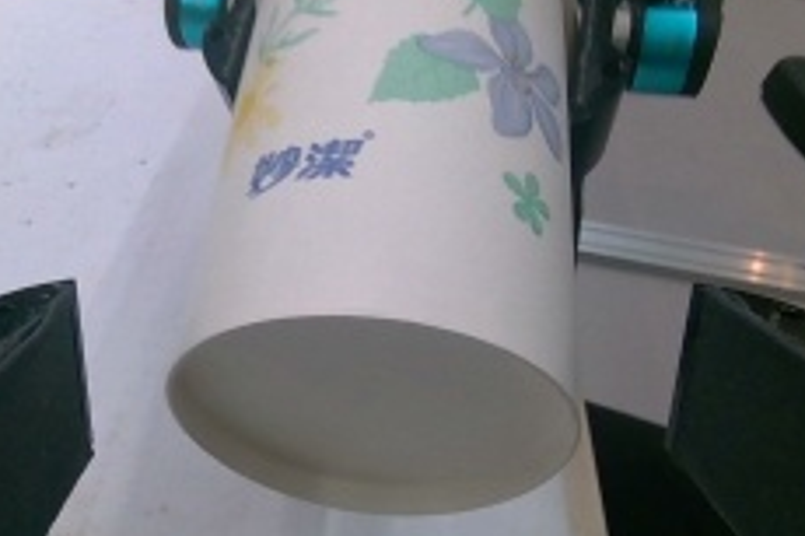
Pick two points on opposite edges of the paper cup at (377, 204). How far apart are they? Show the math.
Actual size ≈ 4.8 cm
Opposite edges: (215, 204), (568, 204)
Apparent size = 568 - 215 = 353 px
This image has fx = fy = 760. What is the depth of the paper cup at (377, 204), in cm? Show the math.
Depth = focal length × actual size / apparent size = 760 × 4.8 / 353 = 10.3 cm
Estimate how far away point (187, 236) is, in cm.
30.6
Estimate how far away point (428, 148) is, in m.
0.094
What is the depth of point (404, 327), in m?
0.085
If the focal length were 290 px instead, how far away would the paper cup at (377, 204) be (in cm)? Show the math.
Depth = focal length × actual size / apparent size = 290 × 4.8 / 353 = 3.9 cm
